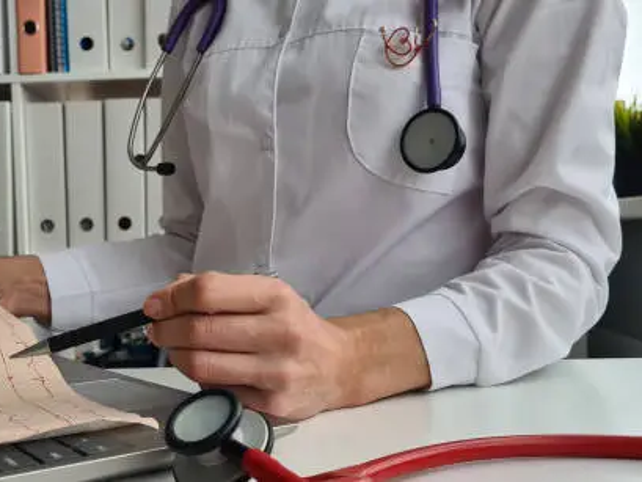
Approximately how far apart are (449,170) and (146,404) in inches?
14.1

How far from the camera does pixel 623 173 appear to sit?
1.39 m

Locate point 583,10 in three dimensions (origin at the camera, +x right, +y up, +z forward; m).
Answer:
(0.21, 0.18, 0.65)

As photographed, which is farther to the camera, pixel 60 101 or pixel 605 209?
pixel 60 101

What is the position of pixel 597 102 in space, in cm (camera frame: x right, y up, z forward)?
(22, 11, 64)

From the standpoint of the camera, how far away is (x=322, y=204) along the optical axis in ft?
2.47

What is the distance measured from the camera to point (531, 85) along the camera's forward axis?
0.67 meters

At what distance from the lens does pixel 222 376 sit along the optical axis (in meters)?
0.45

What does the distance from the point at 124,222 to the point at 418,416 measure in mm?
1136

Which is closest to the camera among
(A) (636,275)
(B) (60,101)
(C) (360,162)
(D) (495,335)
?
(D) (495,335)

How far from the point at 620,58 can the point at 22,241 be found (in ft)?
4.03

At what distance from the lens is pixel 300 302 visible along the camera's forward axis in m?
0.47

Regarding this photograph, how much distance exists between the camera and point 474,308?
0.59 meters

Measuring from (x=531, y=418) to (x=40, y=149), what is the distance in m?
1.30

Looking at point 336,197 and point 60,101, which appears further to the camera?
point 60,101

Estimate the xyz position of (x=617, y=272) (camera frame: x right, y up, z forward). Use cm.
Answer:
(48, -5, 131)

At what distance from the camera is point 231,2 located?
833 millimetres

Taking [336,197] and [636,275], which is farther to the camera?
[636,275]

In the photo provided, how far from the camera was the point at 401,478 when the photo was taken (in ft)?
1.16

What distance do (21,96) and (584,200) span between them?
1.26 m

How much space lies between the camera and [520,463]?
38 cm

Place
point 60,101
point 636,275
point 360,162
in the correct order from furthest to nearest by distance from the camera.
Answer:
point 60,101 > point 636,275 > point 360,162

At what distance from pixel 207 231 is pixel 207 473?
54cm
